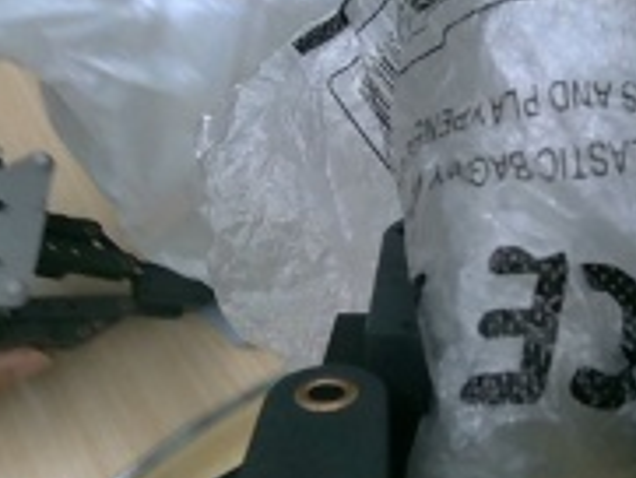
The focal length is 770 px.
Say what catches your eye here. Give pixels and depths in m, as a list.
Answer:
- bag (567, 100): 0.079 m

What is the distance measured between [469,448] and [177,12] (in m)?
0.164

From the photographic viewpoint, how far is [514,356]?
0.249ft

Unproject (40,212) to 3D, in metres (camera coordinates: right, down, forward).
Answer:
(-0.103, -0.010, 0.312)

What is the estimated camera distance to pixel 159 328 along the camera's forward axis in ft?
1.389

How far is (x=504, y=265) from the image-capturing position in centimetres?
7.8

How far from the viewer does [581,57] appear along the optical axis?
0.080 m

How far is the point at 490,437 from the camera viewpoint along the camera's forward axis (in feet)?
0.244

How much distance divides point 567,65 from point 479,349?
1.27 inches

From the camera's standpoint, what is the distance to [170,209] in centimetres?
29.2

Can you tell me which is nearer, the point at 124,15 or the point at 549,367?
the point at 549,367

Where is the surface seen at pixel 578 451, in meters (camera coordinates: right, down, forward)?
(0.026, 0.021, 0.074)

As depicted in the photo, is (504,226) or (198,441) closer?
(504,226)

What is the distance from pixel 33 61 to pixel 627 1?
195 mm

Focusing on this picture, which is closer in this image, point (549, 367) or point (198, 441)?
point (549, 367)

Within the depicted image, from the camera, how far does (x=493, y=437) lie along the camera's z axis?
0.244 ft

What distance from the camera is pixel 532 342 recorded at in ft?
0.248
